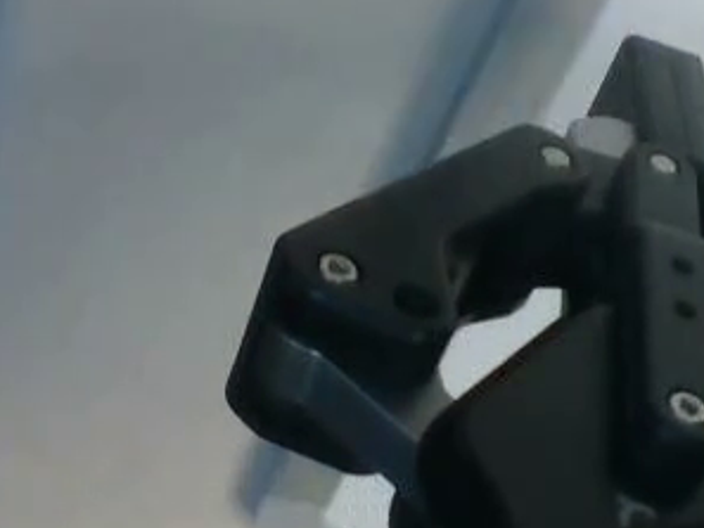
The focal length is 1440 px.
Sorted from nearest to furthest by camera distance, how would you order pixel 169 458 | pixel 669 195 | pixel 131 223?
pixel 669 195
pixel 131 223
pixel 169 458

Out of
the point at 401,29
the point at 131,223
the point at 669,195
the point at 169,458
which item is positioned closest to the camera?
the point at 669,195

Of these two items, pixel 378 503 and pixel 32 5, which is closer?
pixel 32 5

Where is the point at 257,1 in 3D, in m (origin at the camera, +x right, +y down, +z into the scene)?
(-0.019, -0.052, 0.292)

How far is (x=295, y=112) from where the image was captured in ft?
1.01

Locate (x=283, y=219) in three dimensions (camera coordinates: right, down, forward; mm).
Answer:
(-15, -10, 328)

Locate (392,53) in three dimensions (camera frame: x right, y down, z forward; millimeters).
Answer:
(8, -43, 297)

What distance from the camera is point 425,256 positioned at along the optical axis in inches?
6.39

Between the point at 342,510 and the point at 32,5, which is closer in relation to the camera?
the point at 32,5

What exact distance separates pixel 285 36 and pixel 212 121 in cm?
2.8

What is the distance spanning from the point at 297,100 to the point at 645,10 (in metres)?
0.07

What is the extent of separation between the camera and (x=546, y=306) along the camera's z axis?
339 millimetres

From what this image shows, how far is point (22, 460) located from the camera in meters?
0.39

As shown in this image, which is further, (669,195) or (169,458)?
(169,458)

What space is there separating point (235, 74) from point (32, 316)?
0.293ft

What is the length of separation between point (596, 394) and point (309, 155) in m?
0.18

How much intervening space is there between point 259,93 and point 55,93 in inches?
1.69

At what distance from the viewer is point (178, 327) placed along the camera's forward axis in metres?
0.35

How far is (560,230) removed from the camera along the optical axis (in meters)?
0.19

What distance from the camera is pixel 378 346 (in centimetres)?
15.3

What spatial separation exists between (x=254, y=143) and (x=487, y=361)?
8.2 centimetres

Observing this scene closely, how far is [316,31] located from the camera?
296 mm

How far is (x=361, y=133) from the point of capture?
311 mm
